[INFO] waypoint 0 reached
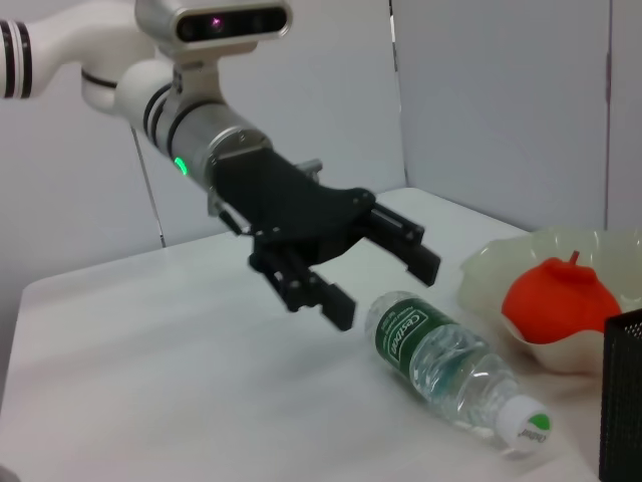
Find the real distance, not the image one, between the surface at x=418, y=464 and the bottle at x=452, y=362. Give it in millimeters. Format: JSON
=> {"value_mm": 69}
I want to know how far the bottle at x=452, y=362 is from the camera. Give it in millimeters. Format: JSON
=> {"value_mm": 408}
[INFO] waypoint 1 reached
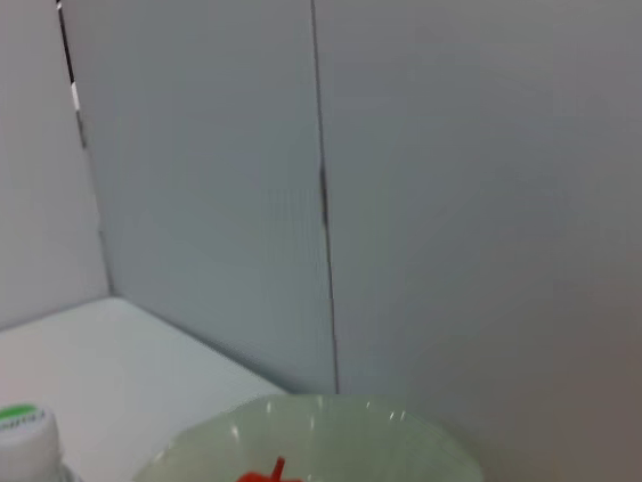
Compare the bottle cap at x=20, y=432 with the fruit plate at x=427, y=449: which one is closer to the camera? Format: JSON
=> {"value": "bottle cap"}
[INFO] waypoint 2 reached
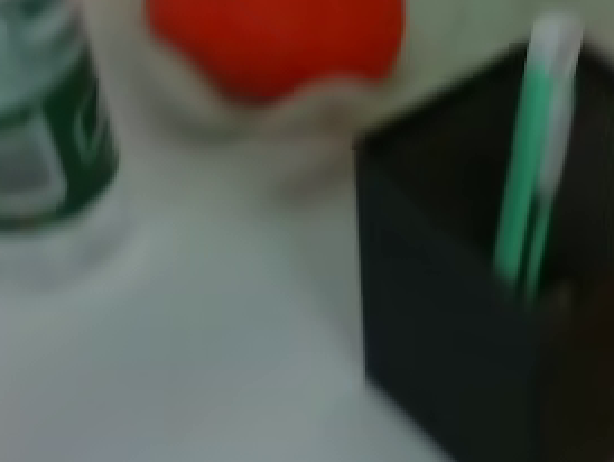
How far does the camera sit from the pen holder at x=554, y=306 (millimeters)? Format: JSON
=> {"value_mm": 298}
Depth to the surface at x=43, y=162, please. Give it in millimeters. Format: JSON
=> {"value_mm": 404}
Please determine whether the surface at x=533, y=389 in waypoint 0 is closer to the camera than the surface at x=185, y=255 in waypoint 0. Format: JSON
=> {"value": true}
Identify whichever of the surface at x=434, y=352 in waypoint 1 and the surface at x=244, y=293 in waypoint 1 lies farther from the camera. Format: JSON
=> {"value": "surface at x=244, y=293 in waypoint 1"}
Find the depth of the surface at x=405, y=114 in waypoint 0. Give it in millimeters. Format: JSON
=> {"value_mm": 963}
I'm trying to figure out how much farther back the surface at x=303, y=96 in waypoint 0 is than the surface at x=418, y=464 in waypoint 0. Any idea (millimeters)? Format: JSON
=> {"value_mm": 507}
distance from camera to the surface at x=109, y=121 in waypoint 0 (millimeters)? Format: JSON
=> {"value_mm": 822}
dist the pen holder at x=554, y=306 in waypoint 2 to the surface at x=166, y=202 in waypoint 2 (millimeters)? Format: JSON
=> {"value_mm": 199}
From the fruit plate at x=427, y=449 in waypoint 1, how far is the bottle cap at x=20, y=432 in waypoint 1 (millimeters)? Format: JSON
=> {"value_mm": 271}
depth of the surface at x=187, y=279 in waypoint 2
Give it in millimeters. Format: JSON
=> {"value_mm": 444}
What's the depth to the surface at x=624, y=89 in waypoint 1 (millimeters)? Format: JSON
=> {"value_mm": 334}
